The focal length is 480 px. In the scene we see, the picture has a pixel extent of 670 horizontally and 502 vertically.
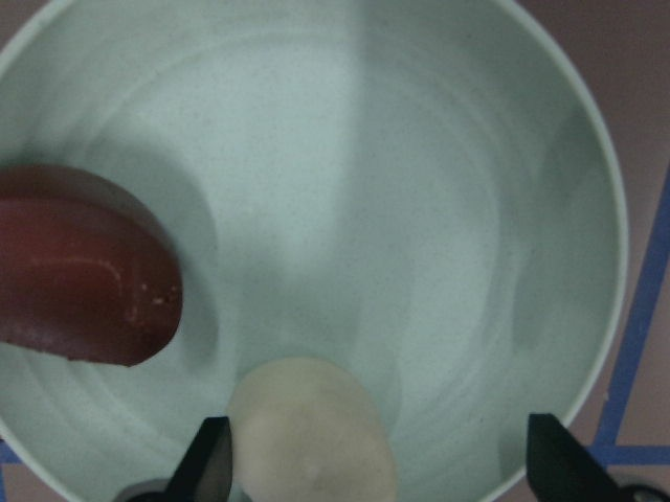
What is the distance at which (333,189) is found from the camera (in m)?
0.157

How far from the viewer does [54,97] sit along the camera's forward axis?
13.1 centimetres

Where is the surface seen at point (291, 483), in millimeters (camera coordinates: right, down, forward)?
(-14, 69, 142)

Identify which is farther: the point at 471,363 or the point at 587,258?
the point at 471,363

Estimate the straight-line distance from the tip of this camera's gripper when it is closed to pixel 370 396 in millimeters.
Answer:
18

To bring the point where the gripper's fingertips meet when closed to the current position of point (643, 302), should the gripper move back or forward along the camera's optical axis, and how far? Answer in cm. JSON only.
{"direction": "forward", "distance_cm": 2.2}

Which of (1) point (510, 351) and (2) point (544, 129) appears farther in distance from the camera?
(1) point (510, 351)

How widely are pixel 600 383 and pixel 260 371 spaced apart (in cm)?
13.3

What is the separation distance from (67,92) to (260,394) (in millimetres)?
103

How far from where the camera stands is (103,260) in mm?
116

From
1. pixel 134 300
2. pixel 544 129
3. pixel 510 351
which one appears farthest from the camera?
pixel 510 351

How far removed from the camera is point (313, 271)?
6.47 inches

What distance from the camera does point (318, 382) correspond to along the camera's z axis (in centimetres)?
15.7

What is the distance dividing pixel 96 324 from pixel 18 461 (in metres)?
0.103

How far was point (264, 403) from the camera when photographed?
0.146m

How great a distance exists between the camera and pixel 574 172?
14.6 centimetres

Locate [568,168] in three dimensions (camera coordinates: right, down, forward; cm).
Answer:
(6.9, -2.5, 14.7)

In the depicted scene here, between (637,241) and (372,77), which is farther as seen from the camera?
(637,241)

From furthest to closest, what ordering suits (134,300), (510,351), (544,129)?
(510,351) → (544,129) → (134,300)

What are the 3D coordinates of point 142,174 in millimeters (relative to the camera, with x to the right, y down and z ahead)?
(-61, -24, 150)

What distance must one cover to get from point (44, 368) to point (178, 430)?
0.050 meters

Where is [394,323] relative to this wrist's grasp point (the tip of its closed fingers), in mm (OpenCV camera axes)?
(8, -32, 12)

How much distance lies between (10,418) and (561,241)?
0.181 meters

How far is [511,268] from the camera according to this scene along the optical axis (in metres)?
0.168

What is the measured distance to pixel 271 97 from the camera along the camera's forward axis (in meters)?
0.147

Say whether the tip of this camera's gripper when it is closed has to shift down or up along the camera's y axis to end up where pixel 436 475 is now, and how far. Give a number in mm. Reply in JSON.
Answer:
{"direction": "down", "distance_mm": 25}

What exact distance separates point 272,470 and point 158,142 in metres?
0.104
